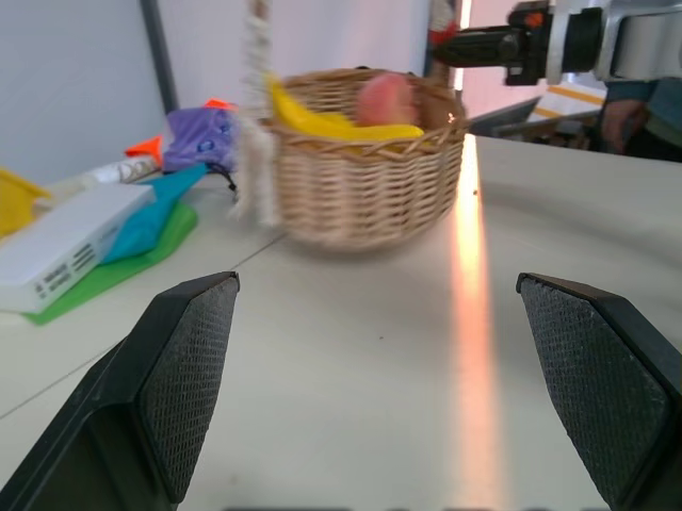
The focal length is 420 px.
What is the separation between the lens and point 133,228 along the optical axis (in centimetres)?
44.3

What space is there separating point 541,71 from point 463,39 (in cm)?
6.9

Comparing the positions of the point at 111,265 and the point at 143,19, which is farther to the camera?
the point at 143,19

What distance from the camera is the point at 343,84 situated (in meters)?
0.463

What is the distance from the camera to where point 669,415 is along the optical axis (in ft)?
0.189

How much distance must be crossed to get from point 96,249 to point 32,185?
0.181 meters

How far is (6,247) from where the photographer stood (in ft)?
1.323

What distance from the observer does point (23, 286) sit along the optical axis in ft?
1.160

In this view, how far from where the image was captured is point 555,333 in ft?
0.289

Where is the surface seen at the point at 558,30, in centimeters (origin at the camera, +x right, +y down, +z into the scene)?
(16.4, -17.3, 31.2)

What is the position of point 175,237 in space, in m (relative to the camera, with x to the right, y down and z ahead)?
(-0.177, -0.021, 0.445)

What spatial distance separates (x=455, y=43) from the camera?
34.8 centimetres

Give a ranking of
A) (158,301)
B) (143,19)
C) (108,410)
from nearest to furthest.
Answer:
(108,410) → (158,301) → (143,19)

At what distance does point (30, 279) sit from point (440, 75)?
0.408 metres

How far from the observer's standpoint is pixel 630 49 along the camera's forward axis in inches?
11.57

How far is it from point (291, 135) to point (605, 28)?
241 millimetres

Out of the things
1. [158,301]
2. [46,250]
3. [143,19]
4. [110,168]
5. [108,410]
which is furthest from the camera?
[143,19]

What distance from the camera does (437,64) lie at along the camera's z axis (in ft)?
1.240

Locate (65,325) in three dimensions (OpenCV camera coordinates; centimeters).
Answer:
(-22.8, 5.6, 34.3)

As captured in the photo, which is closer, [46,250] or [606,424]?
[606,424]

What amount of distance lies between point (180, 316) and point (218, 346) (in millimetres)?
19

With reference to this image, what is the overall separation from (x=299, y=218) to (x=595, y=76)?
0.826 feet

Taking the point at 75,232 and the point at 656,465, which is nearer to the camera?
the point at 656,465
